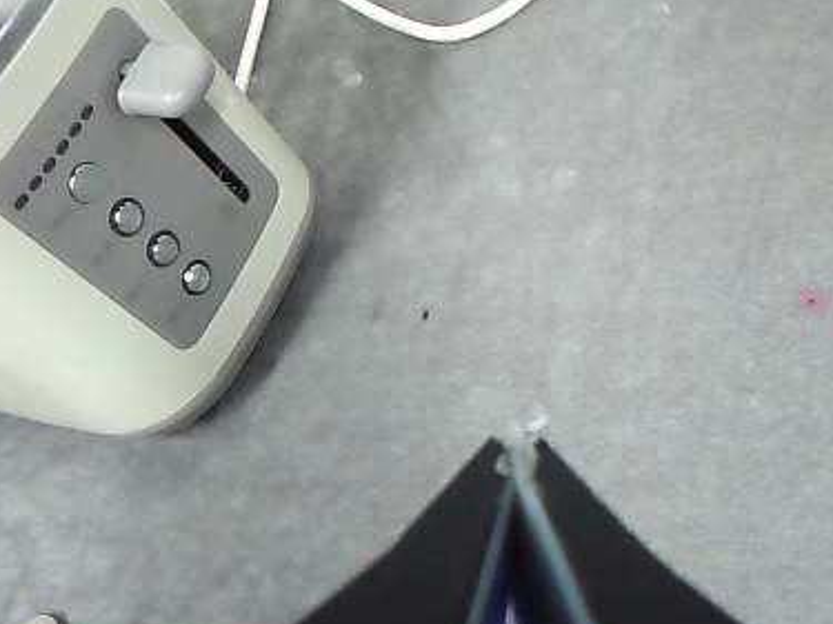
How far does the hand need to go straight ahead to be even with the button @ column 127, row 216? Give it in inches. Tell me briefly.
8.8 inches ahead.
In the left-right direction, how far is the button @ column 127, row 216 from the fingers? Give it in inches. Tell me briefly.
5.7 inches left or so.
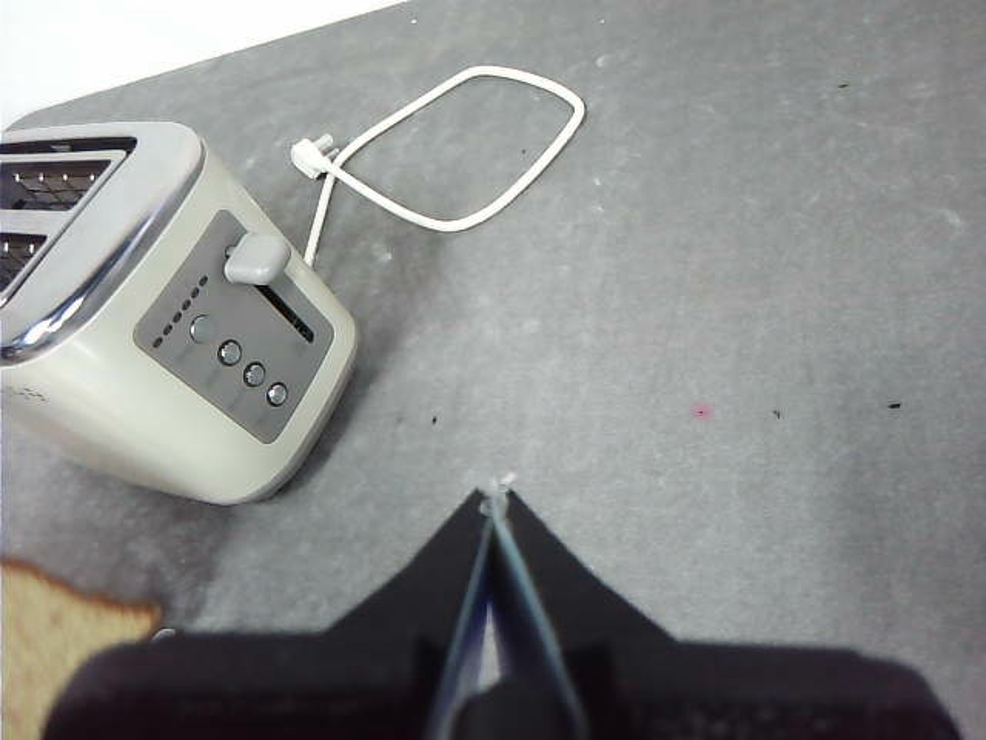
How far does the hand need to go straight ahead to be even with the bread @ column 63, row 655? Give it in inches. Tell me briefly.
7.5 inches ahead.
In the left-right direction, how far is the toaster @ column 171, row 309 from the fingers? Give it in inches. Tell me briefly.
6.2 inches left or so.
